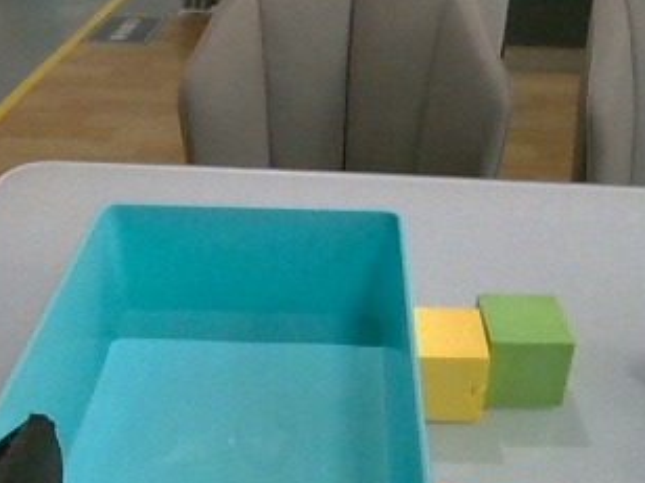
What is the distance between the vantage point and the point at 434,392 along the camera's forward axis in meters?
0.572

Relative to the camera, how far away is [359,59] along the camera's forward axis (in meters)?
1.047

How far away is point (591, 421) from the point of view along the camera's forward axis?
1.961 ft

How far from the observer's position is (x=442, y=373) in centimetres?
56.3

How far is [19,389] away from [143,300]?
0.222 meters

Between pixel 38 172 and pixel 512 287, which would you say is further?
pixel 38 172

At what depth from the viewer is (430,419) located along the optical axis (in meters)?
0.586

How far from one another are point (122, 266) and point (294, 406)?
18.6cm

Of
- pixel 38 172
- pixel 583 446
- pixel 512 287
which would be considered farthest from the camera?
pixel 38 172

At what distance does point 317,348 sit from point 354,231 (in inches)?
3.83

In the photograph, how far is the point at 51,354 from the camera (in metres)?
0.524

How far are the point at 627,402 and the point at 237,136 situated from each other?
617 mm

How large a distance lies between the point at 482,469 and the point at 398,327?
11.0 cm

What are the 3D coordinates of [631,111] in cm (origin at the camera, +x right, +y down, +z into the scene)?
(38.4, -16.1, 105.1)

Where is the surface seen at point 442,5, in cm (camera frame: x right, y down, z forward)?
(14.4, -28.2, 101.3)

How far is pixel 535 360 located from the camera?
22.82 inches

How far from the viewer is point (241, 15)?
1.017m

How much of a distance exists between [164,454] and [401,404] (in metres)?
0.164

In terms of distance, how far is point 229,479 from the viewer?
0.534 meters

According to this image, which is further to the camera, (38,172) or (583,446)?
(38,172)

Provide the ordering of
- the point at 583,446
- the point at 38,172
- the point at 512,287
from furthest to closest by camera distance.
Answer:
the point at 38,172, the point at 512,287, the point at 583,446

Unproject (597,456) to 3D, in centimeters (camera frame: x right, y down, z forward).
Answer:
(18.8, 14.7, 56.6)
